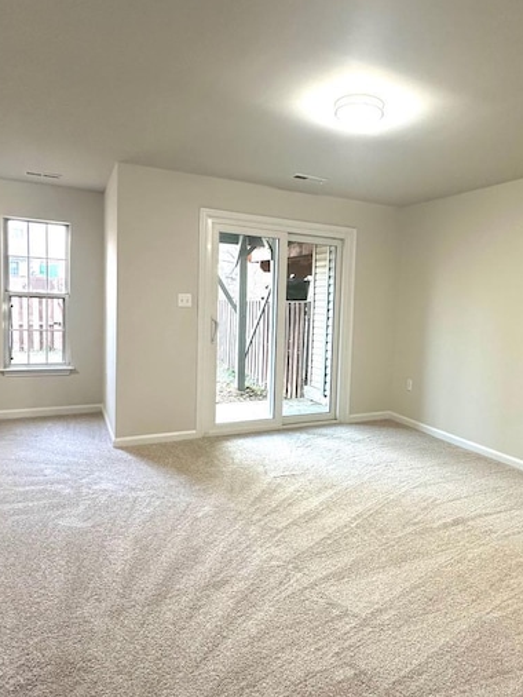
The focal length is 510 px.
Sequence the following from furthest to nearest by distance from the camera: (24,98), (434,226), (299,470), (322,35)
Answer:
(434,226), (299,470), (24,98), (322,35)

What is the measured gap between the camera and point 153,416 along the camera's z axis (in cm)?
467

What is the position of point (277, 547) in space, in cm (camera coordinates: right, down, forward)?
(10, 106, 275)

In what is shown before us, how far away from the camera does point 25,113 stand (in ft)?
10.9

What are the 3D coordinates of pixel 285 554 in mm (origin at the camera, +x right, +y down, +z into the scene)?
(141, 1072, 2673)

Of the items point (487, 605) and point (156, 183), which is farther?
point (156, 183)

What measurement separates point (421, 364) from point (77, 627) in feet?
12.9

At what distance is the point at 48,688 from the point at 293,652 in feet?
2.74

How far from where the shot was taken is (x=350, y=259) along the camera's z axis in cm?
529

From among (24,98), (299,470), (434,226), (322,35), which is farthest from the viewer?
(434,226)

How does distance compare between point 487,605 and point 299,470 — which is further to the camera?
point 299,470

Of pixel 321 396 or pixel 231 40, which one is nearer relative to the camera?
pixel 231 40

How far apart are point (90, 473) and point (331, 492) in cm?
176

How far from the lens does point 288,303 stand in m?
5.37

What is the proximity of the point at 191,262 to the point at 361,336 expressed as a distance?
197cm

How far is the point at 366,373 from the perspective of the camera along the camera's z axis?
5.51m

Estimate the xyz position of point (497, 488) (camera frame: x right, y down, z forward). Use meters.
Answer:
(1.74, 1.03, 3.54)

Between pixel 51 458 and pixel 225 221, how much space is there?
8.06 feet

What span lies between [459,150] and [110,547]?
3.24m

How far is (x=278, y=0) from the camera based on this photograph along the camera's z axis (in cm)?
182

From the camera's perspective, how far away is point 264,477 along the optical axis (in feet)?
12.6

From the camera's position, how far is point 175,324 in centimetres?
466

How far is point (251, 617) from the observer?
85.1 inches
